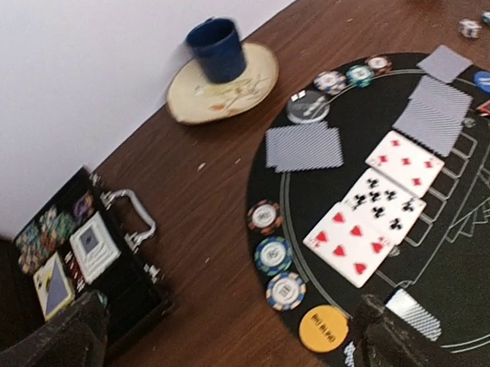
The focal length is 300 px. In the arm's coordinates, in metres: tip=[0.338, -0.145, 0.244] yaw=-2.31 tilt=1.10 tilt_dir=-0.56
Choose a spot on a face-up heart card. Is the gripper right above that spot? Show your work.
Face-up heart card: at (343, 241)
Where the gripper would land: (302, 340)
Offset right in the image ≈ 0.055 m
Offset up in the image ≈ 0.103 m
Image right, in the arm's axes = (cos(yaw), sin(yaw)) = (cos(-2.31), sin(-2.31)) = (-0.674, -0.739)
Image up, in the arm's axes = (-sin(yaw), cos(yaw)) = (0.739, -0.674)
Move = offset right × image right + offset up × image up = 0.055 × (-0.674, -0.739) + 0.103 × (0.739, -0.674) = (0.039, -0.110) m
New position = tip + move = (0.338, -0.145) + (0.039, -0.110) = (0.377, -0.255) m
Length of the move = √(0.039² + (-0.110)²) = 0.117 m
Lined up (within 0.02 m)? 0.117 ≥ 0.02, so no
